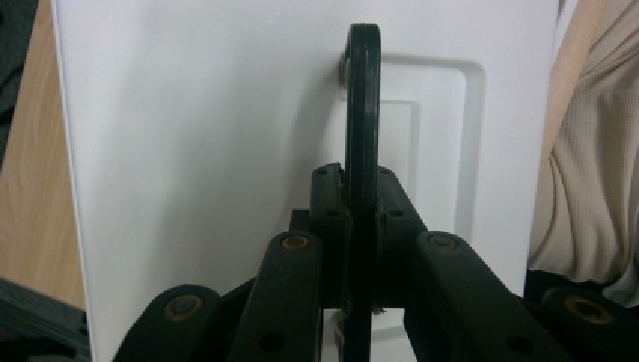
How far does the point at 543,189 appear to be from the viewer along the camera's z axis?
376 mm

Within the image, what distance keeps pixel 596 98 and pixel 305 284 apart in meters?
0.442

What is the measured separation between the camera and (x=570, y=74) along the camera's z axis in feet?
1.041

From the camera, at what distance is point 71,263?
0.409 meters

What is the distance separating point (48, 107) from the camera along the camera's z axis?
1.310ft

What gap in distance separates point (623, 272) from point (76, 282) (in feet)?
2.143

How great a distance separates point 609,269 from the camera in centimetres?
37.7

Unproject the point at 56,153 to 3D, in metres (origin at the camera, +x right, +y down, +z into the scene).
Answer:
(-0.326, -0.035, 0.402)

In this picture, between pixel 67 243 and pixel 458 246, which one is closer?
pixel 458 246

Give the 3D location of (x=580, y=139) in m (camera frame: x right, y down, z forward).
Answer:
(0.294, -0.047, 0.364)

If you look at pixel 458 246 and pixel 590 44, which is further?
pixel 590 44

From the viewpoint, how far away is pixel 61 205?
40.6 cm

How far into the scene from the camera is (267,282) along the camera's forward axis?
0.062 meters

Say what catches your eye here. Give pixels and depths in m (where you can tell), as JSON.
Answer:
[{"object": "handle", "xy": [362, 113]}, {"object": "lid", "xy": [187, 136]}, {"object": "cream sleeve", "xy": [588, 187], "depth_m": 0.360}]

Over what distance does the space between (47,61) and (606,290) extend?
0.733m

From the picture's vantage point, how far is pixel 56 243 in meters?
0.410

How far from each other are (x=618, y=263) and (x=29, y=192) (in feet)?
2.330
